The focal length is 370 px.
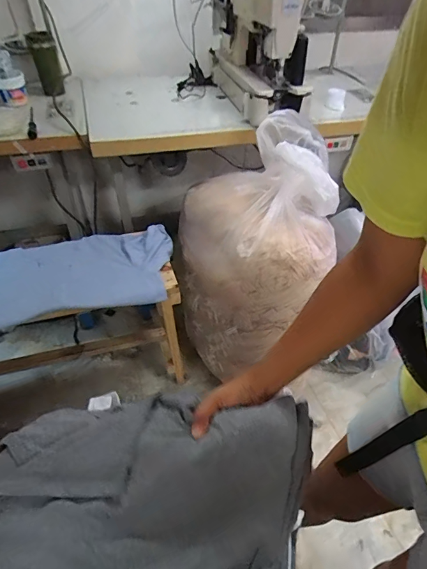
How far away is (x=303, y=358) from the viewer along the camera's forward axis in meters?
0.455

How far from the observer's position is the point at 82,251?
1195 mm

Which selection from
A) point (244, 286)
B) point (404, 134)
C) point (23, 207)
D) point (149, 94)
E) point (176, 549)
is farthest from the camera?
point (23, 207)

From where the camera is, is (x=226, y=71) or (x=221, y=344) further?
(x=226, y=71)

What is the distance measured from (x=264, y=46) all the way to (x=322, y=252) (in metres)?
0.644

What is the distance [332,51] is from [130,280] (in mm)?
1351

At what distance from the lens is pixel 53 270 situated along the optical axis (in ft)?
3.639

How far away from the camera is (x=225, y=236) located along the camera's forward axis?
1.089 meters

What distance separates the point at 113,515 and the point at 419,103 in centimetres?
46.9

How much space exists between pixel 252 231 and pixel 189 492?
28.90 inches

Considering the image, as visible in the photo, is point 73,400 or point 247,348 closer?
point 247,348

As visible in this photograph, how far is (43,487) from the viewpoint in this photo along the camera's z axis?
420 millimetres

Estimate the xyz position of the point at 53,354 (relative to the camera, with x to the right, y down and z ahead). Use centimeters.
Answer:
(-56.9, 25.8, 134.7)

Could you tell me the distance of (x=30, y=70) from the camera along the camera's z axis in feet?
4.322

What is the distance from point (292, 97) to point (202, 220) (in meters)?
0.532

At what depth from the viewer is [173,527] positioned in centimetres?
40.3

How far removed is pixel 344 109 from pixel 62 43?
3.147 feet

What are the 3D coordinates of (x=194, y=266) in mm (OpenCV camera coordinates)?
(-55, -48, 1211)

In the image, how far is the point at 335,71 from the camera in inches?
67.28

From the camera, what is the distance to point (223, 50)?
4.529 feet

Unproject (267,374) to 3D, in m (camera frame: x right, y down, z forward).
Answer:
(0.071, 0.118, 0.472)

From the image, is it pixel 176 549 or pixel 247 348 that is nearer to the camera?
pixel 176 549

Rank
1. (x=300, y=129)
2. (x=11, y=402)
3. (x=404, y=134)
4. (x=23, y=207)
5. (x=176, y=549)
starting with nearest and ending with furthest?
1. (x=404, y=134)
2. (x=176, y=549)
3. (x=300, y=129)
4. (x=11, y=402)
5. (x=23, y=207)
